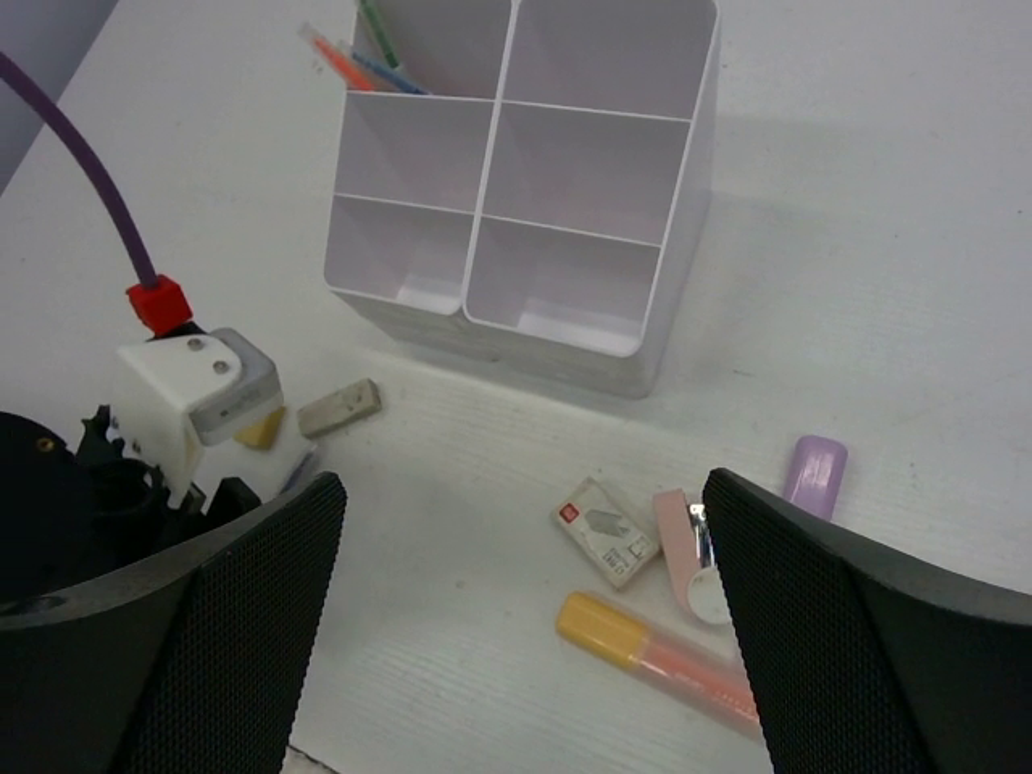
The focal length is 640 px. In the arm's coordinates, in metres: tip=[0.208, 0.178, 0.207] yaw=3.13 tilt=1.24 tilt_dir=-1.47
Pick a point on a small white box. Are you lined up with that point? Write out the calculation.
Small white box: at (607, 529)
Going straight down, the gripper lands at: (638, 553)
Gap right in the picture ≈ -0.015 m
Gap up in the picture ≈ 0.013 m
Picture right, in the arm's axes = (cos(yaw), sin(yaw)) = (cos(3.13), sin(3.13)) = (-1.000, 0.012)
Picture up, in the arm's axes = (-sin(yaw), cos(yaw)) = (-0.012, -1.000)
Move = gap right * picture right + gap up * picture up = -0.015 * (-1.000, 0.012) + 0.013 * (-0.012, -1.000) = (0.015, -0.013) m
Target = tip + move = (0.208, 0.178) + (0.015, -0.013) = (0.223, 0.165) m
Length of the move = sqrt(0.015^2 + (-0.013)^2) = 0.01985 m
Lined up (within 0.02 m)? 0.01985 < 0.02, so yes
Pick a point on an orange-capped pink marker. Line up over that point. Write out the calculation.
Orange-capped pink marker: at (653, 653)
Going straight down, the gripper lands at: (638, 553)
Gap right in the picture ≈ 0.005 m
Gap up in the picture ≈ -0.046 m
Picture right, in the arm's axes = (cos(yaw), sin(yaw)) = (cos(3.13), sin(3.13)) = (-1.000, 0.012)
Picture up, in the arm's axes = (-sin(yaw), cos(yaw)) = (-0.012, -1.000)
Move = gap right * picture right + gap up * picture up = 0.005 * (-1.000, 0.012) + (-0.046) * (-0.012, -1.000) = (-0.004, 0.046) m
Target = tip + move = (0.208, 0.178) + (-0.004, 0.046) = (0.204, 0.224) m
Length of the move = sqrt((-0.004)^2 + 0.046^2) = 0.046 m
Lined up to begin with (within 0.02 m)? 0.046 >= 0.02, so no
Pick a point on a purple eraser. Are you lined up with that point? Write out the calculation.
Purple eraser: at (815, 471)
Going straight down, the gripper lands at: (638, 553)
Gap right in the picture ≈ 0.087 m
Gap up in the picture ≈ 0.036 m
Picture right, in the arm's axes = (cos(yaw), sin(yaw)) = (cos(3.13), sin(3.13)) = (-1.000, 0.012)
Picture up, in the arm's axes = (-sin(yaw), cos(yaw)) = (-0.012, -1.000)
Move = gap right * picture right + gap up * picture up = 0.087 * (-1.000, 0.012) + 0.036 * (-0.012, -1.000) = (-0.087, -0.035) m
Target = tip + move = (0.208, 0.178) + (-0.087, -0.035) = (0.121, 0.143) m
Length of the move = sqrt((-0.087)^2 + (-0.035)^2) = 0.094 m
Lined up (within 0.02 m)? 0.094 >= 0.02, so no
